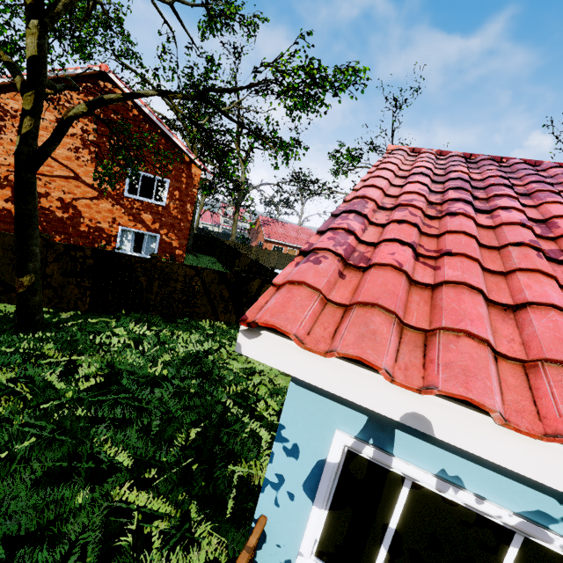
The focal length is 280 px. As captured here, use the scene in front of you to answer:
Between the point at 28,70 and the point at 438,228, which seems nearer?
the point at 438,228

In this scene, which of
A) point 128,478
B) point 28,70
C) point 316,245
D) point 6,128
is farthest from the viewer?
point 6,128

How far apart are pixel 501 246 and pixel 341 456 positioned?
2.51 m

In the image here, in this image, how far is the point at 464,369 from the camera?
1552 mm

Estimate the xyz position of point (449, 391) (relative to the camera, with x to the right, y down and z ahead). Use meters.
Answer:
(0.86, 0.57, 1.45)

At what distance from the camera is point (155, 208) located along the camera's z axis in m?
15.3

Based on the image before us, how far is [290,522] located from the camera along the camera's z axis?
8.63ft

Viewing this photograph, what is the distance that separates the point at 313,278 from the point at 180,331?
9.35m

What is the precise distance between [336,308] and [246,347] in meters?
0.72

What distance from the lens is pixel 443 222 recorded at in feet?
10.5

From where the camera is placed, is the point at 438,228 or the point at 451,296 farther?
the point at 438,228

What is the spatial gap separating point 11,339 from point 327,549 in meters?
9.10

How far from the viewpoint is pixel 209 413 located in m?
6.84

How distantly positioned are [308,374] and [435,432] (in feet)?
2.52

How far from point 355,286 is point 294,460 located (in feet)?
5.59

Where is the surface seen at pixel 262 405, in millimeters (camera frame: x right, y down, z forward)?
(-505, 3325, 7520)

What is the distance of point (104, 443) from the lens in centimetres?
498

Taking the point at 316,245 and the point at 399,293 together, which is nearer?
the point at 399,293

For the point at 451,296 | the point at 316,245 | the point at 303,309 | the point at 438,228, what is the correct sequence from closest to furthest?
the point at 303,309 → the point at 451,296 → the point at 316,245 → the point at 438,228

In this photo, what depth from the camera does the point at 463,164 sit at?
4.93 m

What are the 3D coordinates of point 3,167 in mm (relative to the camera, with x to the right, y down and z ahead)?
(-12509, -5134, 12688)

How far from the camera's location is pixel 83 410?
19.2ft

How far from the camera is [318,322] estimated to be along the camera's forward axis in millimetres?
1963
